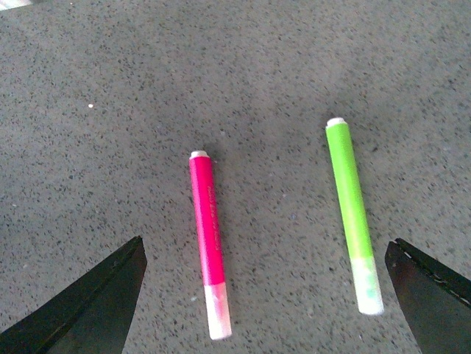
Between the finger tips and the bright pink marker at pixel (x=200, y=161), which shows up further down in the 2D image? the finger tips
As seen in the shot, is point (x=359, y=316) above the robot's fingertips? no
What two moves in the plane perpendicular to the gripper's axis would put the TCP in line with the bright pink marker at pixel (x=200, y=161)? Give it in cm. left: 3.4 centimetres and down: 2.6 centimetres
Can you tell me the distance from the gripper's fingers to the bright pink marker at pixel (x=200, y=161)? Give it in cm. 12.5 centimetres
